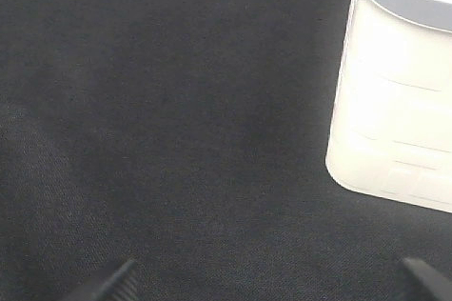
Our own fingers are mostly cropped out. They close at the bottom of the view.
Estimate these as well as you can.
The gripper needs to line up with the white plastic box @ (451,119); what side-to-side move does that take?

right: 0.136 m

What's the along-axis gap between the gripper tips and the white plastic box @ (451,119)?

approx. 0.227 m

